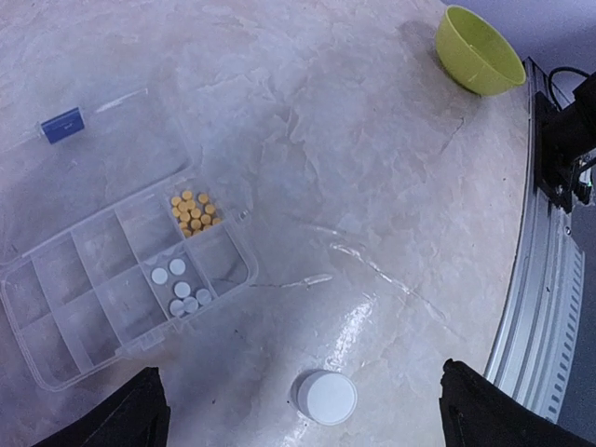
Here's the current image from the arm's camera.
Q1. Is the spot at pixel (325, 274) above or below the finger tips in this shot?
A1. The spot at pixel (325, 274) appears above the finger tips in the shot.

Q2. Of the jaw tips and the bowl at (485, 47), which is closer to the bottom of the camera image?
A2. The jaw tips are closer to the bottom edge than the bowl at (485, 47).

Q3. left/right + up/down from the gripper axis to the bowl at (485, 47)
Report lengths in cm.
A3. You'd move 22.0 centimetres to the right and 14.0 centimetres up.

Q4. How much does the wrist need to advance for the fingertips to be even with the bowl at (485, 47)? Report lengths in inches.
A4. About 11.9 inches, forward only.

